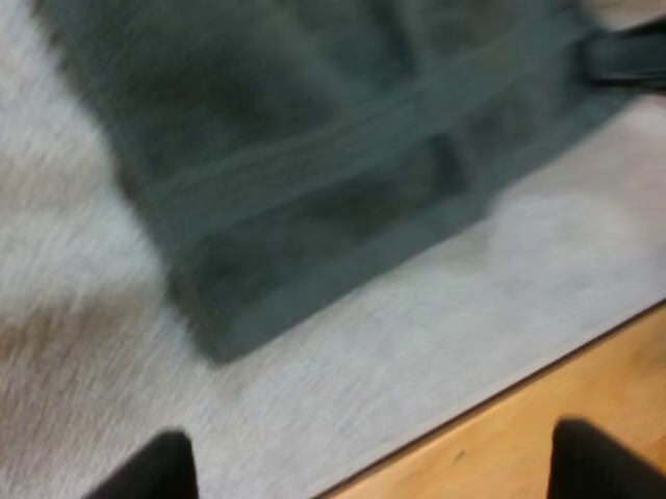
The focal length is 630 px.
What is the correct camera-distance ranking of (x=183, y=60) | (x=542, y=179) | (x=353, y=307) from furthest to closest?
(x=542, y=179)
(x=353, y=307)
(x=183, y=60)

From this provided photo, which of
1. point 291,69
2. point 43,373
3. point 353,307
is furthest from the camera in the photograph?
point 353,307

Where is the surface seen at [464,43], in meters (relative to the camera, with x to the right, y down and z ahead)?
(0.053, -0.098, 0.286)

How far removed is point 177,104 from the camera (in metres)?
0.21

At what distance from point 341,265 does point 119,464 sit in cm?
10.6

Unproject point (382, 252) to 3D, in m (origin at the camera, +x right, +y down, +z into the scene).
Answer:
(0.015, -0.004, 0.264)

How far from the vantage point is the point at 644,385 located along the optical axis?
0.41 metres

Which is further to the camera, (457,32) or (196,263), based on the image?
(457,32)

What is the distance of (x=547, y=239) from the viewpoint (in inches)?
13.25

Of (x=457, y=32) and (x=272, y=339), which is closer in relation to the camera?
(x=272, y=339)

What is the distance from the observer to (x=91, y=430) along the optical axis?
19.5cm

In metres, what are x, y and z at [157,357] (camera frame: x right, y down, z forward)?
(-0.061, 0.031, 0.207)

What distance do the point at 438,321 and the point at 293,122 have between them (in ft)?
0.38

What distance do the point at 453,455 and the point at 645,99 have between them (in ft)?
0.80

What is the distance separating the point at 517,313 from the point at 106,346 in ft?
0.68

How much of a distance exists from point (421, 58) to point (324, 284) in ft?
0.35

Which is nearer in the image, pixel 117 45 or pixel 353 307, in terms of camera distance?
pixel 117 45

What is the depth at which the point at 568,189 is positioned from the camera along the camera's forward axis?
1.128 feet

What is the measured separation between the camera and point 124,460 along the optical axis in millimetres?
202

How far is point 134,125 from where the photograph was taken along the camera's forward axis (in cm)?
19.7

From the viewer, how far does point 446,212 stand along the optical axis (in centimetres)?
28.7

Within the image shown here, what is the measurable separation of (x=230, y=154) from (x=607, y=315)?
0.860 feet

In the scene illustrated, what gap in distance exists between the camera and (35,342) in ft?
0.60
